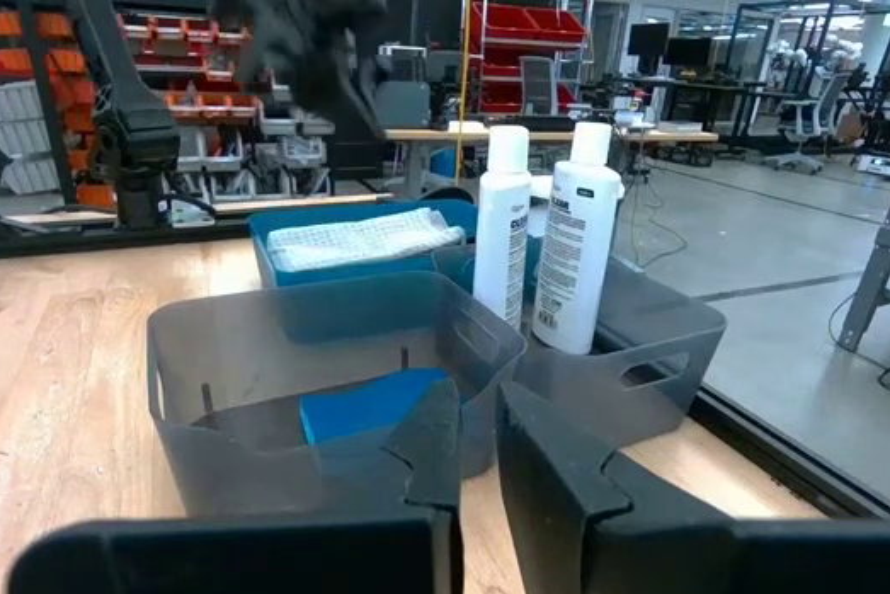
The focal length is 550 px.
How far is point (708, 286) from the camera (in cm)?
294.1
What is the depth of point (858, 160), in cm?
535.9
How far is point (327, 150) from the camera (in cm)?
232.3
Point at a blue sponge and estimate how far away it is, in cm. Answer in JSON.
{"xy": [341, 414], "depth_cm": 34.5}
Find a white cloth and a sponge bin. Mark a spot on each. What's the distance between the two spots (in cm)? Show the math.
White cloth: at (312, 247), depth ≈ 52.4 cm
Sponge bin: at (251, 349), depth ≈ 36.8 cm
Gap across the image ≈ 8.6 cm
Depth gap = 52.4 − 36.8 = 15.6 cm
Total distance = √(gap across the image² + depth gap²) = √(8.6² + 15.6²) = 17.8 cm
